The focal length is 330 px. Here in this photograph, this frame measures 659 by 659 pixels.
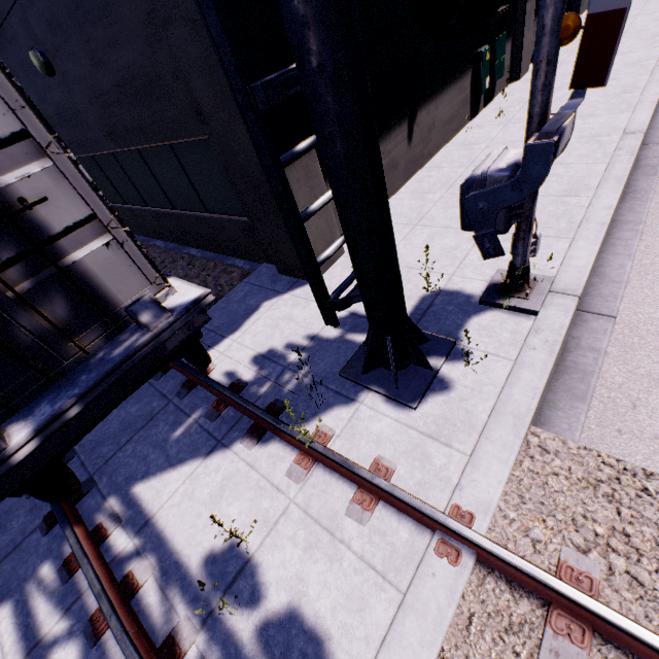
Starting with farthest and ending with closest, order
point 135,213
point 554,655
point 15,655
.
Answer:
point 135,213
point 15,655
point 554,655

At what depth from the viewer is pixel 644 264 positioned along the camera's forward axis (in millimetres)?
4430

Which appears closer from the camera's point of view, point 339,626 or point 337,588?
point 339,626

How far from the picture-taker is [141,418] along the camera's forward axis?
466 centimetres

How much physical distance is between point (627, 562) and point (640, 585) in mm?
129

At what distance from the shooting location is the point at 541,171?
2920 millimetres

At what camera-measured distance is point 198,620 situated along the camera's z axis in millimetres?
2771

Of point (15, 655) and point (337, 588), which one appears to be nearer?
point (337, 588)

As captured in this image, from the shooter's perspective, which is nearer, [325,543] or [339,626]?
[339,626]

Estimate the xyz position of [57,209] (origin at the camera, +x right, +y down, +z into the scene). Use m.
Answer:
(-2.38, -1.05, 2.88)

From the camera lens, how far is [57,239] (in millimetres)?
2955

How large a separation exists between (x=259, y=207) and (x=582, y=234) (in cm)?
483

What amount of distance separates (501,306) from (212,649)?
4.50 m

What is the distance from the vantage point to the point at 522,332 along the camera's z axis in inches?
153

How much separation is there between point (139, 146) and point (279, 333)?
17.4 feet

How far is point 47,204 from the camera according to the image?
283 centimetres

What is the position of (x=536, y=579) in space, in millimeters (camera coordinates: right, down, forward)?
(1419, 1708, 2254)

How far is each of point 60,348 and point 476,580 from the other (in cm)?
412

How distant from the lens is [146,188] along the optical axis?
27.0ft

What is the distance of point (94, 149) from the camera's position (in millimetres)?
8234

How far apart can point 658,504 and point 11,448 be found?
5196mm

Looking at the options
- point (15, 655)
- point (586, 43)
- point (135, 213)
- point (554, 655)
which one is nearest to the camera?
point (554, 655)

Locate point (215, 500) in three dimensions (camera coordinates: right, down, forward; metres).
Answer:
(-1.20, 1.81, 3.48)
